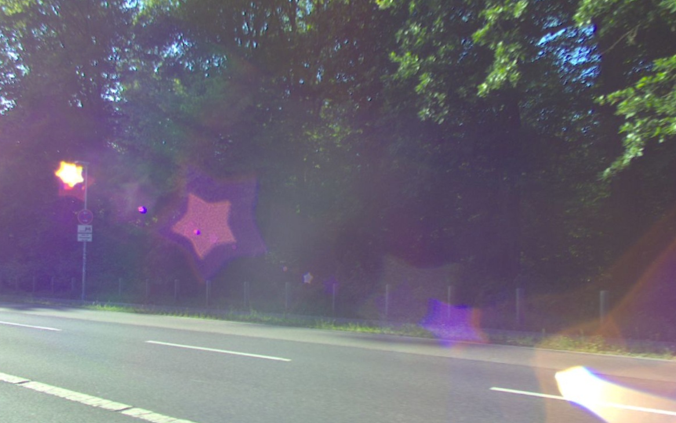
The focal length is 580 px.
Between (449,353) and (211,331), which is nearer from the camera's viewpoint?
(449,353)

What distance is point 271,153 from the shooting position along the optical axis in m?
19.4

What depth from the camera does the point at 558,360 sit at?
28.1 feet

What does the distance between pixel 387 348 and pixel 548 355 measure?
234cm

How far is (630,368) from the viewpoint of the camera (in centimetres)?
807

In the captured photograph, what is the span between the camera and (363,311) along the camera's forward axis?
1655cm

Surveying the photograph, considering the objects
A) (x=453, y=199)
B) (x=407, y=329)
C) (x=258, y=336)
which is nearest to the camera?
(x=258, y=336)

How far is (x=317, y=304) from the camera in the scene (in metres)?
18.6

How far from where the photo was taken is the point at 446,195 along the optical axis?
2134 cm

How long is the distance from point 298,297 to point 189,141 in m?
7.47

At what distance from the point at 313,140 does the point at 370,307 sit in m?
13.5

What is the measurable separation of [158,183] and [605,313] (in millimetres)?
14850

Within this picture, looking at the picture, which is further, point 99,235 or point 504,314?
point 99,235

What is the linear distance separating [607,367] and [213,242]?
1730 cm

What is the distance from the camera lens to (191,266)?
23783mm

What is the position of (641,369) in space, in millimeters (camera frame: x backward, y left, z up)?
(-8023, -3865, -1994)

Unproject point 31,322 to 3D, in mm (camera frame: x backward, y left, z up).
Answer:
(-13204, 7528, -2641)

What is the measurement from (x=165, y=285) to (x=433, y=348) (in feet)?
50.9

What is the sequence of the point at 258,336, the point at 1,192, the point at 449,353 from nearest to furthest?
1. the point at 449,353
2. the point at 258,336
3. the point at 1,192

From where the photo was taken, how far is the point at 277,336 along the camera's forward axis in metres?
11.0

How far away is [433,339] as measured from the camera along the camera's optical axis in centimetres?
1073

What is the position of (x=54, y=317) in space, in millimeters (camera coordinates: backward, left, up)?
(-14699, 7697, -2764)

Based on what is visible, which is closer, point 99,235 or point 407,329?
point 407,329
